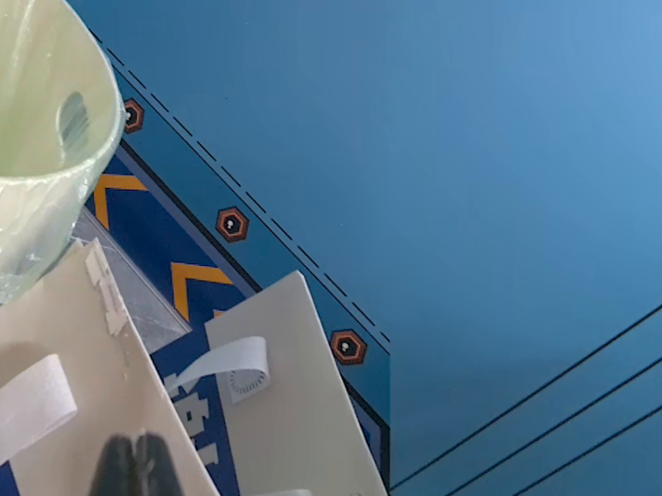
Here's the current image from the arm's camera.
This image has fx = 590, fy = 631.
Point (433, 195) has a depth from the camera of seventy-three centimetres.
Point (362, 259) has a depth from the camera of seventy-six centimetres.
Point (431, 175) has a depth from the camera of seventy-two centimetres.
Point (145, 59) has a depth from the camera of seventy-three centimetres.
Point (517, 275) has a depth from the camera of seventy-four centimetres.
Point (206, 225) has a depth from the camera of seventy-nine centimetres.
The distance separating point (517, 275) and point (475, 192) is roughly nine centimetres.
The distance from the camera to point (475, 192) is seventy-two centimetres.
